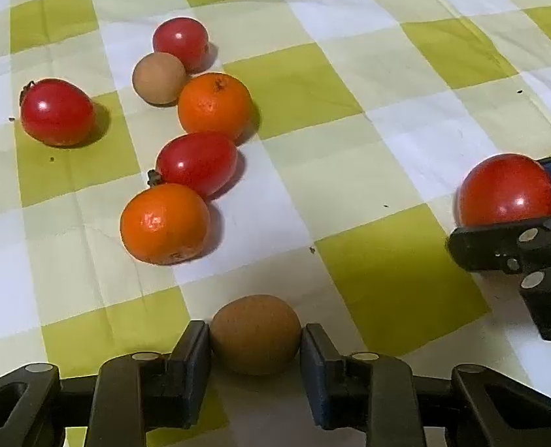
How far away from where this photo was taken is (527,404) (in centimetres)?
8.0

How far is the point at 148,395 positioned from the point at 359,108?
18.1 cm

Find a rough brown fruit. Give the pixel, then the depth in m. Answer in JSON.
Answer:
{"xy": [256, 335], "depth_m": 0.144}

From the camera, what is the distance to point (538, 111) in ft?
0.811

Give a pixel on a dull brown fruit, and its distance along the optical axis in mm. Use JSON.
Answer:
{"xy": [160, 77], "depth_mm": 215}

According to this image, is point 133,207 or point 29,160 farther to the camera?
point 29,160

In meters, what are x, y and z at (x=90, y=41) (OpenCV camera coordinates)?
(-0.105, -0.104, 0.251)

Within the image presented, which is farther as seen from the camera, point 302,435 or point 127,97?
point 127,97

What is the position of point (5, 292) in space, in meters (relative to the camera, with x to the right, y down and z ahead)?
(-0.106, 0.027, 0.171)

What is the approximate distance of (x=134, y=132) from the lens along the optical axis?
0.219 meters

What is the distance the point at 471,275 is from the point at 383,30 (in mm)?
158

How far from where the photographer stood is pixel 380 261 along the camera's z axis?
19.3 centimetres

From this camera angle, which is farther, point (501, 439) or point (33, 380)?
point (33, 380)

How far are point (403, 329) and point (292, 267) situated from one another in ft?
0.161

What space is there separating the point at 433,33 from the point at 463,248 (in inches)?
6.20

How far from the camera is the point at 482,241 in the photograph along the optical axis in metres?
0.172

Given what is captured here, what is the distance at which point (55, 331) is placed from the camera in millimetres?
166

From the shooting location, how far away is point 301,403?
16.0cm

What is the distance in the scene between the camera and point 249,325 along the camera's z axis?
14.5 cm
